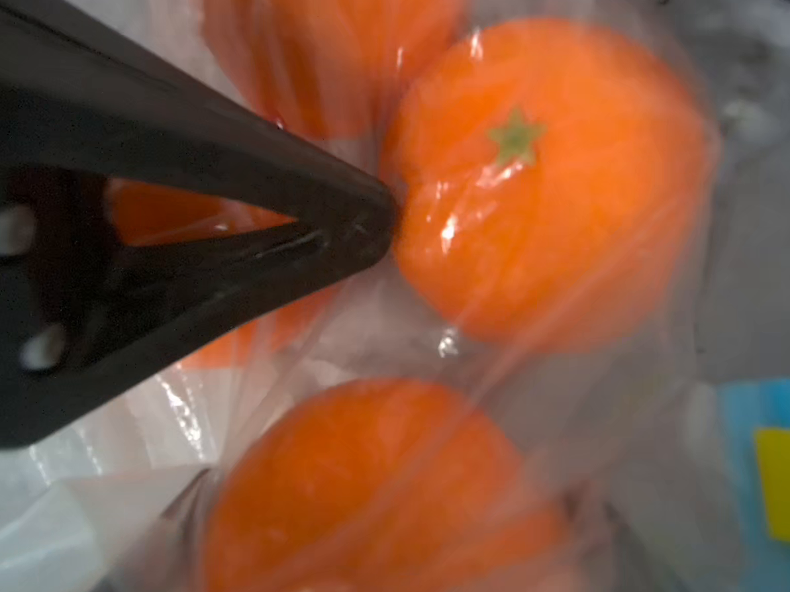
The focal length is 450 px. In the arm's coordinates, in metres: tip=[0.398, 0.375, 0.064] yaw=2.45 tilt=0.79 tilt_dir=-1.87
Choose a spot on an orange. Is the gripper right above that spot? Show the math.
Orange: at (551, 151)
Where the gripper would land: (442, 456)
Gap right in the image ≈ 0.037 m
Gap up in the image ≈ 0.063 m
Image right, in the arm's axes = (cos(yaw), sin(yaw)) = (cos(2.45), sin(2.45)) = (-0.770, 0.638)
Image up, in the arm's axes = (-sin(yaw), cos(yaw)) = (-0.638, -0.770)
Move = gap right × image right + gap up × image up = 0.037 × (-0.770, 0.638) + 0.063 × (-0.638, -0.770) = (-0.069, -0.025) m
Target = tip + move = (0.398, 0.375) + (-0.069, -0.025) = (0.329, 0.350) m
Distance to move = √((-0.069)² + (-0.025)²) = 0.073 m
Lined up (within 0.02 m)? 0.073 ≥ 0.02, so no
